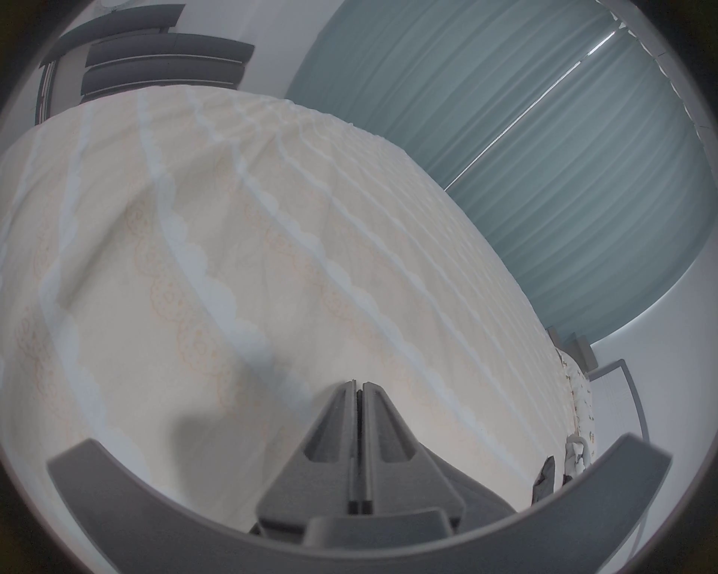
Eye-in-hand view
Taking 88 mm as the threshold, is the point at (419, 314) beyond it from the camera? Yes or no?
yes

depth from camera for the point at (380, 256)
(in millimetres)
188 mm

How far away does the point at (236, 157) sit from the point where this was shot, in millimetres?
144 mm

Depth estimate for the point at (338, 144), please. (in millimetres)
329 mm

